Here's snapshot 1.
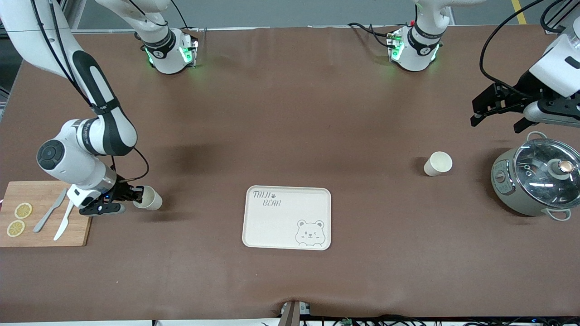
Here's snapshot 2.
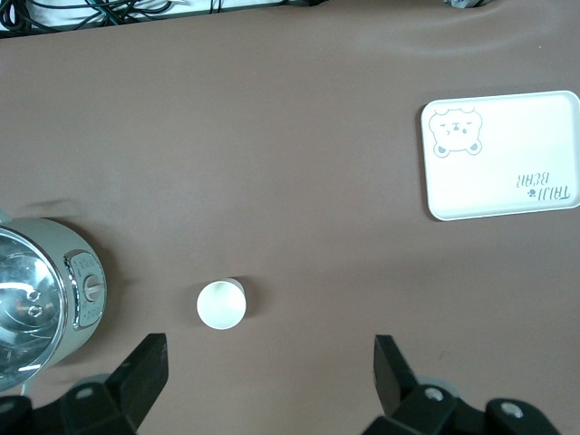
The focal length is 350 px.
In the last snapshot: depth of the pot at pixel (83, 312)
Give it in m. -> 0.524 metres
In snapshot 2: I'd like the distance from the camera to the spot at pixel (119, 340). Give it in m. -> 0.628 metres
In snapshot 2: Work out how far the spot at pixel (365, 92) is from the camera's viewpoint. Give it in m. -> 0.640 metres
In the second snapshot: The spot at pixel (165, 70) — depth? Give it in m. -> 0.621 metres
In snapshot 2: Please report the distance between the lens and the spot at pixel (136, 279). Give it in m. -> 0.628 metres
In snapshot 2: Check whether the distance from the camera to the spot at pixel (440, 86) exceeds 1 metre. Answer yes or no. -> No
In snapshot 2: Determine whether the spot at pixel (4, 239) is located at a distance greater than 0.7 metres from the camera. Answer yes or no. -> No
